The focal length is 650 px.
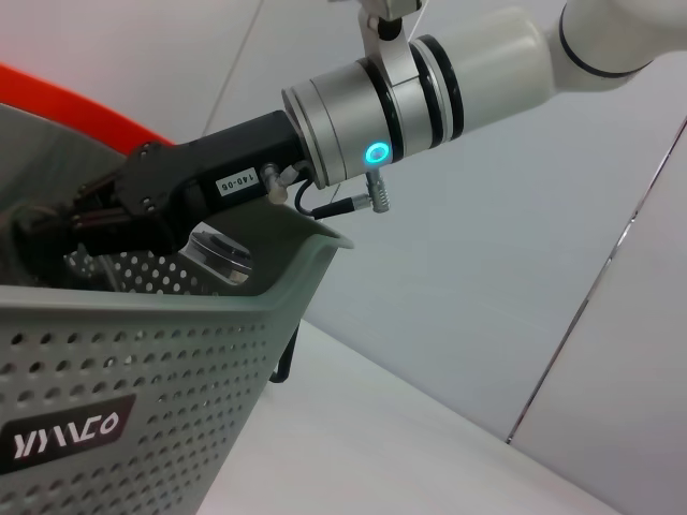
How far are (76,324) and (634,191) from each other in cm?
80.1

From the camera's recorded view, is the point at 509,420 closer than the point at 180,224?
No

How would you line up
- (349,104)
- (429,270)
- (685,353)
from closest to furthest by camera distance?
(349,104) → (685,353) → (429,270)

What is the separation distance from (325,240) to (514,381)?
628mm

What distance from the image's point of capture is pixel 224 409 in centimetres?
33.5

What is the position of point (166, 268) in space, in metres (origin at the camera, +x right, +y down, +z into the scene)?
(-0.116, 0.005, 0.447)

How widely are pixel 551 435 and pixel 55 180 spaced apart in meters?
0.680

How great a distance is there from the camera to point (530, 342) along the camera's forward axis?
34.58 inches

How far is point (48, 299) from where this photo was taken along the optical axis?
0.190 metres

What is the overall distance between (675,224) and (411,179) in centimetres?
34.9

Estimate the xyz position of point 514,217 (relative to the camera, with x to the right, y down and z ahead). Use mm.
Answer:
(244, -61, 900)

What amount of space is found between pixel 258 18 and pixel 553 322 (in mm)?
535

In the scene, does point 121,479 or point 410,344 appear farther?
point 410,344

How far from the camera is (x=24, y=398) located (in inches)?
8.15

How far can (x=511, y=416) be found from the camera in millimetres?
877

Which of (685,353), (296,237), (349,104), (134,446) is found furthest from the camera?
(685,353)

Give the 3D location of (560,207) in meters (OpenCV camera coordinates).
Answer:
(0.300, -0.073, 0.880)

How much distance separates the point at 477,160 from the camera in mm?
925

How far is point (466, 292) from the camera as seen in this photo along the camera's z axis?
3.004 feet

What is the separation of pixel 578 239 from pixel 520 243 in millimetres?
73

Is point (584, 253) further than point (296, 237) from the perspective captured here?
Yes

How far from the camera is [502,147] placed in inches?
35.97

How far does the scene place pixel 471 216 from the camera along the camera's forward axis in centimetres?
92.1
